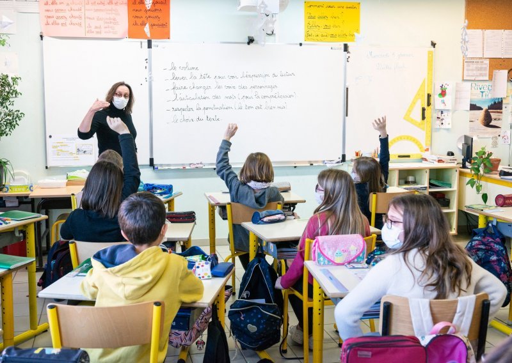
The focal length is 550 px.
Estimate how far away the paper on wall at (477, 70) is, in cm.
612.5
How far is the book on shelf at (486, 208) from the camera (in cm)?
387.1
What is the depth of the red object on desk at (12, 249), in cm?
499.6
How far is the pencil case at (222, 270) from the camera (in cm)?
237.9
